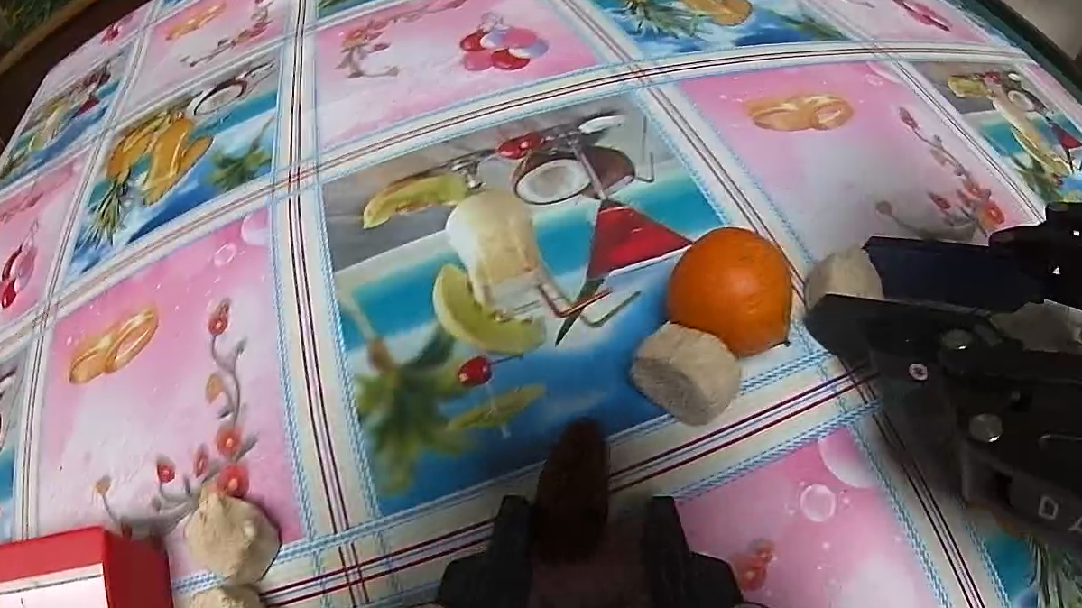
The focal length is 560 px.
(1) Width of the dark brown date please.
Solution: About 1.7 centimetres.
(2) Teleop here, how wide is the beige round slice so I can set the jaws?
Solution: About 2.5 centimetres.
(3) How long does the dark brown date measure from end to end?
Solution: About 3.3 centimetres.
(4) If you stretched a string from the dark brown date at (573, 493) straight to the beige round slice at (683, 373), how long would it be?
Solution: About 3.6 centimetres.
